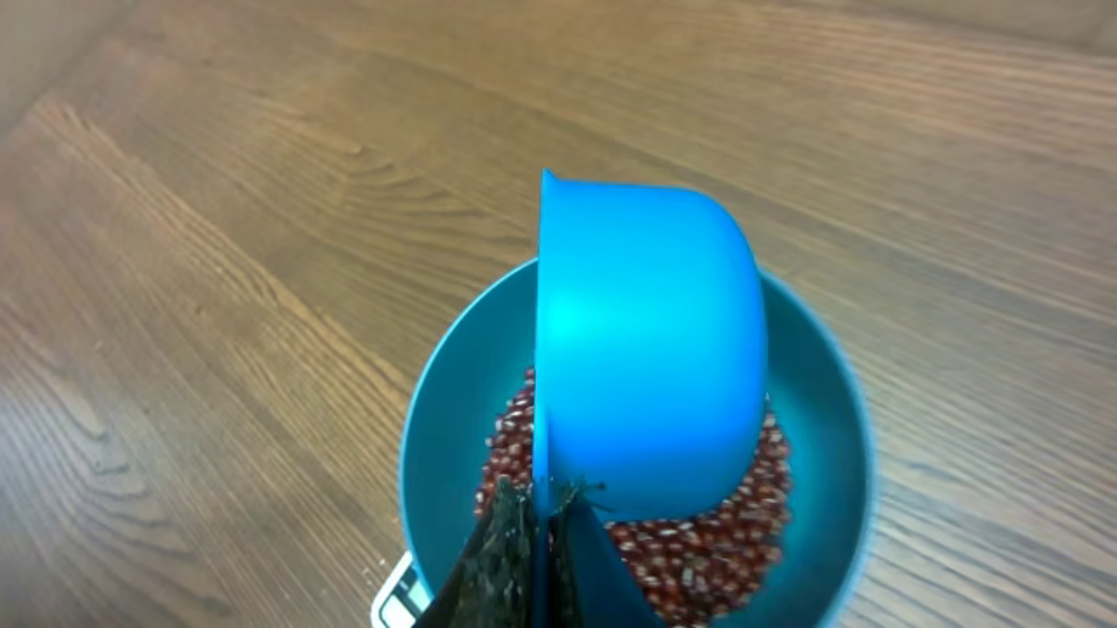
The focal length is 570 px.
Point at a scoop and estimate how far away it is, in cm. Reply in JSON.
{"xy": [650, 306], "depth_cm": 10.6}
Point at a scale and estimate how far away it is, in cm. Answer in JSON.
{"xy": [402, 600], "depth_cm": 28.4}
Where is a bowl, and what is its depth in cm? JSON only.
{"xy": [472, 377], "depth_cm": 25.2}
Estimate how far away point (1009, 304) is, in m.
0.273
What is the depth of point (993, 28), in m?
0.334
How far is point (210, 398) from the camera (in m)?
0.393
